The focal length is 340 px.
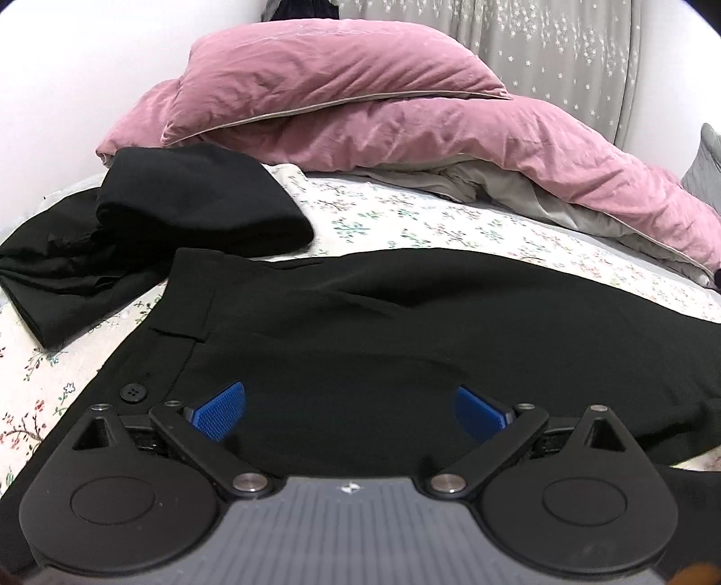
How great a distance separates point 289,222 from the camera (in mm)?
308

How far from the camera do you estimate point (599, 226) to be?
51.6 cm

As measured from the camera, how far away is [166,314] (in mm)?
204

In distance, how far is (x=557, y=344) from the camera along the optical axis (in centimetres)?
22.8

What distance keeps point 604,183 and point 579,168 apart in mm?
65

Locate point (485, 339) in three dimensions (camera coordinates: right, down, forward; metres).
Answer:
(0.095, 0.024, 0.228)

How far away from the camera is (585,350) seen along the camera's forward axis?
8.87 inches

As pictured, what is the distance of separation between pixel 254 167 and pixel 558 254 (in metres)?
0.436

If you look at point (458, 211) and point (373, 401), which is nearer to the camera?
point (373, 401)

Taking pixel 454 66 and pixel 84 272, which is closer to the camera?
pixel 84 272

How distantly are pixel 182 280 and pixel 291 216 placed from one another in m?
0.123

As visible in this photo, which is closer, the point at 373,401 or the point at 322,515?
the point at 322,515

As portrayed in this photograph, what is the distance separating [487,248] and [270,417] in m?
0.331

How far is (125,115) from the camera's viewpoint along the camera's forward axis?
1.689ft

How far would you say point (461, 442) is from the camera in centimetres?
16.1

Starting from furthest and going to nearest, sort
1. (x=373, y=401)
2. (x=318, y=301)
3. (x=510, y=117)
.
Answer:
(x=510, y=117)
(x=318, y=301)
(x=373, y=401)

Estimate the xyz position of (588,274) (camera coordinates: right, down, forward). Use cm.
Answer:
(32.6, -4.4, 38.2)

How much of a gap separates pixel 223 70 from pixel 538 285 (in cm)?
58.1

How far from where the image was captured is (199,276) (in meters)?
0.243

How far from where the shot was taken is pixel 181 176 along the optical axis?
0.289 meters

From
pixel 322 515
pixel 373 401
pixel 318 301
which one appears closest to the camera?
pixel 322 515

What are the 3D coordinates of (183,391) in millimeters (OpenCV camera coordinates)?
(-91, 46, 161)

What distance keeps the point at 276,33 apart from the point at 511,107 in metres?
0.455
